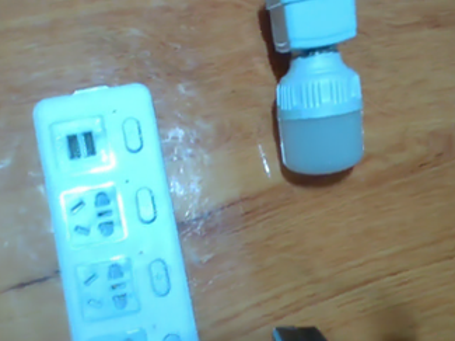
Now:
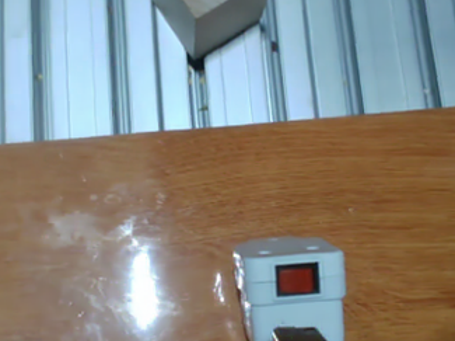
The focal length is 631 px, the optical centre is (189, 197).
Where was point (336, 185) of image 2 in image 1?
out of view
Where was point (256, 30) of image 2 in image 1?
out of view
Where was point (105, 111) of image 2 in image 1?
out of view
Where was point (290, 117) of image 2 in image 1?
out of view
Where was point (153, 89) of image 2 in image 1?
out of view
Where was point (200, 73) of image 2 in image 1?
out of view
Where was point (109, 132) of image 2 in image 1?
out of view
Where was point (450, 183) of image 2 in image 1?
out of view
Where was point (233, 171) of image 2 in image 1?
out of view
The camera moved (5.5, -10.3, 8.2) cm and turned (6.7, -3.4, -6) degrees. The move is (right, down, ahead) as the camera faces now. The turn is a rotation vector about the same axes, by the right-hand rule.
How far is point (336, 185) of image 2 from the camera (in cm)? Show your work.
In image 1: out of view, so can't triangulate
Depth ≈ 35.5 cm
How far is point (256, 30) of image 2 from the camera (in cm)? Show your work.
In image 1: out of view, so can't triangulate
Depth ≈ 37.9 cm
